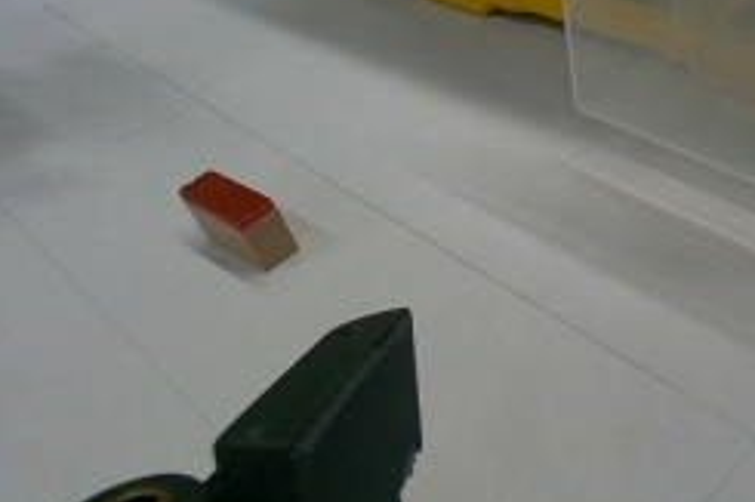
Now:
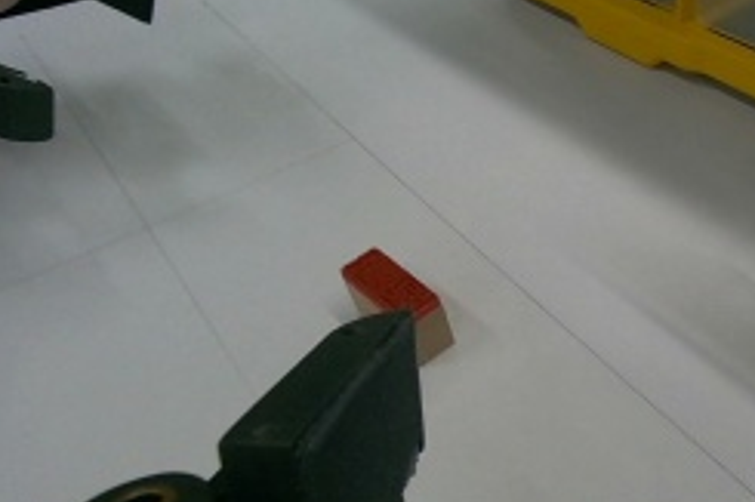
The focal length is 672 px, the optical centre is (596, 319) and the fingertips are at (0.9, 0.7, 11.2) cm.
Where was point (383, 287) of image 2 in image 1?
[219, 199]
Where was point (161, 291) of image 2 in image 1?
[12, 248]
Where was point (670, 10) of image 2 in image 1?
out of view
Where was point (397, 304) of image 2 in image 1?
[233, 210]
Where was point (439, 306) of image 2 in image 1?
[275, 213]
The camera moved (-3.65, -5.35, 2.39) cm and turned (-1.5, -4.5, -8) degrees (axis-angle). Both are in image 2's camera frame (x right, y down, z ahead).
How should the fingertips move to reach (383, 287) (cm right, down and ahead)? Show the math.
Same point in image 1: (219, 199)
Lens distortion: small
Without the rotation = (219, 199) rotated by (1.5, 4.5, 8) degrees = (304, 140)
Disparity in y = 140 - 287 = -147 px
Pixels from centre = 140 - 319 = -179 px
Depth = (focal length * move down - pixels from centre * move ahead) / disparity = (672 * (-5.35) - (-179) * 2.39) / (-147) = (-3595.2 - (-427.81)) / (-147) = -3167.39 / (-147) = 21.5 cm
Right of the camera = (x - centre x) * depth / focal length = (383 - 596) * 21.5 / 672 = -6.8 cm
Down from the camera = (y - centre y) * depth / focal length = (287 - 319) * 21.5 / 672 = -1.0 cm
Offset = (right, down, depth) - fingertips = (-6.8, -1.0, 21.5) - (0.9, 0.7, 11.2) = (-7.7, -1.7, 10.3) cm
If I closed now, would that point be between the fingertips? no
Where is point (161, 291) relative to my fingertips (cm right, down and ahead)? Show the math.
Same point in image 1: (12, 248)
Lens distortion: small
Without the rotation = (12, 248) rotated by (1.5, 4.5, 8) degrees = (112, 162)
Disparity in y = 162 - 291 = -129 px
Pixels from centre = 162 - 319 = -157 px
Depth = (focal length * move down - pixels from centre * move ahead) / disparity = (672 * (-5.35) - (-157) * 2.39) / (-129) = (-3595.2 - (-375.23)) / (-129) = -3219.97 / (-129) = 25.0 cm
Right of the camera = (x - centre x) * depth / focal length = (161 - 596) * 25.0 / 672 = -16.2 cm
Down from the camera = (y - centre y) * depth / focal length = (291 - 319) * 25.0 / 672 = -1.0 cm
Offset = (right, down, depth) - fingertips = (-16.2, -1.0, 25.0) - (0.9, 0.7, 11.2) = (-17.1, -1.7, 13.8) cm
If I closed now, would that point be between the fingertips? no
